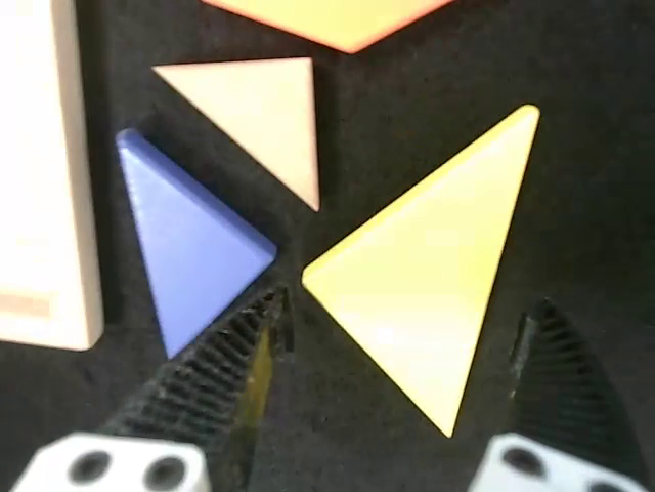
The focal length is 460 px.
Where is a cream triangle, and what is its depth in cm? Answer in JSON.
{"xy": [261, 114], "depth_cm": 10.7}
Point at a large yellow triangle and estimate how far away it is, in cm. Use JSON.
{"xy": [430, 278], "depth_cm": 12.5}
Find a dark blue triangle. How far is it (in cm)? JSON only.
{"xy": [189, 247], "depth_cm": 12.2}
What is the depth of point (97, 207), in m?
0.125
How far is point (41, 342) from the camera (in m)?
0.140
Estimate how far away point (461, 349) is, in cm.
13.3
